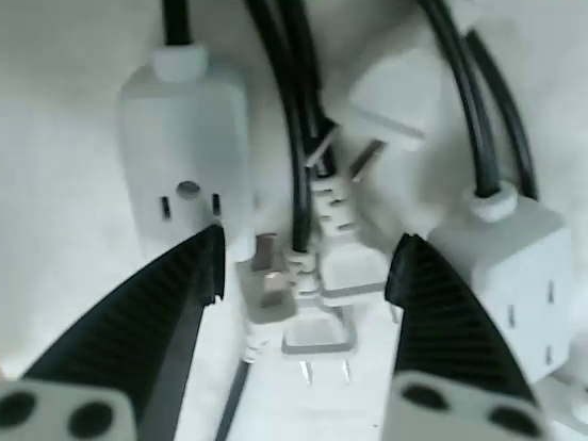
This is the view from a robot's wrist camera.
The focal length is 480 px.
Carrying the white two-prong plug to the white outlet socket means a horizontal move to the left in the frame.
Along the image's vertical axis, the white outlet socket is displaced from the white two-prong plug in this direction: up.
